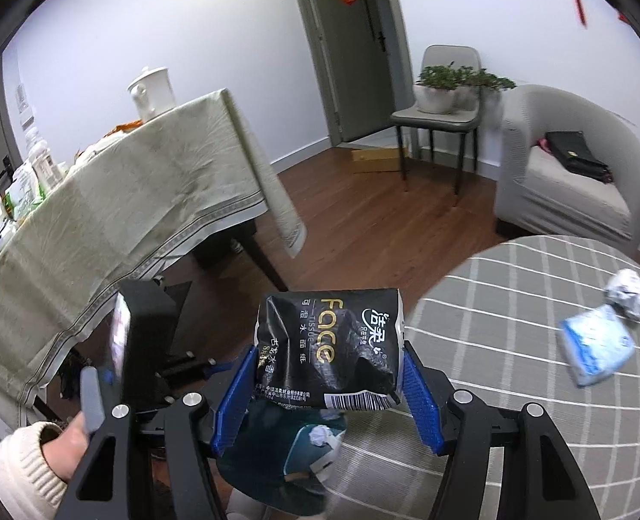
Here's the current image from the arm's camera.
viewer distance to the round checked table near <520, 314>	0.169 m.
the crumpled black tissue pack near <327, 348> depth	0.106 m.
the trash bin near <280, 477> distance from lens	0.471 m.
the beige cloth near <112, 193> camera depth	0.361 m.
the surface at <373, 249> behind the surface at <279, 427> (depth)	0.531 m.
